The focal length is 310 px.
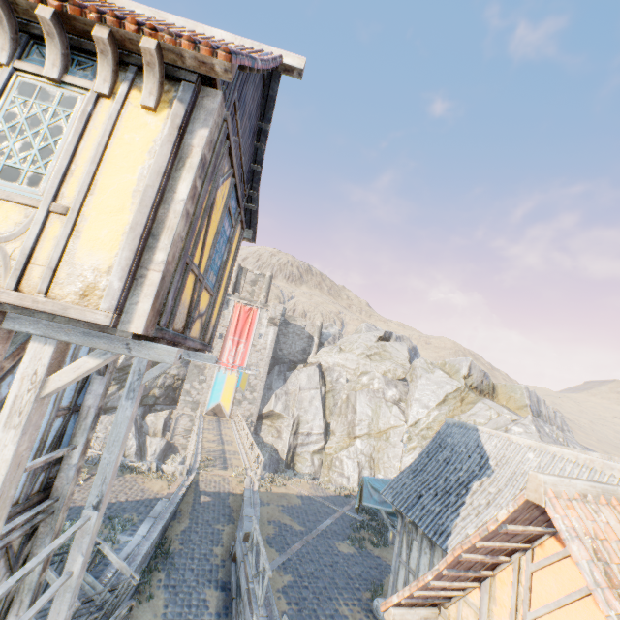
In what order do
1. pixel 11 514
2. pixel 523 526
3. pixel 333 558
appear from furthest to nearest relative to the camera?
pixel 333 558 > pixel 11 514 > pixel 523 526

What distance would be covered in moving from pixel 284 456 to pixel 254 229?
32.5 m

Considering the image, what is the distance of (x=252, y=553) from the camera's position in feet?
37.8

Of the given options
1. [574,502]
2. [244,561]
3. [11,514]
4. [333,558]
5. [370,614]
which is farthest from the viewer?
[333,558]

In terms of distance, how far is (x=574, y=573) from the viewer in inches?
151

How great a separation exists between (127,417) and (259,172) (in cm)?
576

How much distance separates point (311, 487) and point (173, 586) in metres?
10.5

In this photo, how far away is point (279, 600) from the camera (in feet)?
31.8

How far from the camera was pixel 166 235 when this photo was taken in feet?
10.9

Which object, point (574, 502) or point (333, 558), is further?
point (333, 558)

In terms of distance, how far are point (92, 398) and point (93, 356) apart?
3051 millimetres

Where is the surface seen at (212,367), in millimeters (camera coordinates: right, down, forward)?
(-11444, 6775, 36438)

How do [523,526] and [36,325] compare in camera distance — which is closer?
[36,325]

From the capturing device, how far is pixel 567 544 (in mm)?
3191

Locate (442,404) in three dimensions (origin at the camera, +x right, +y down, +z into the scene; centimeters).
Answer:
(1368, 977, 3206)

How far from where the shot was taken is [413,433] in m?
30.6

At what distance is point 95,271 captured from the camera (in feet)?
10.1

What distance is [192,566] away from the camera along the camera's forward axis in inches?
475

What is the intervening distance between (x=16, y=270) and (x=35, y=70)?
2231 millimetres

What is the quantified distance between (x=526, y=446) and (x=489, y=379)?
2980 cm

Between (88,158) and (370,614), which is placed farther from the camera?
(370,614)

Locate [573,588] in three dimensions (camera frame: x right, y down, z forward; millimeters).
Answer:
(3240, 3418, 3805)

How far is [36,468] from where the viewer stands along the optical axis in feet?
16.1
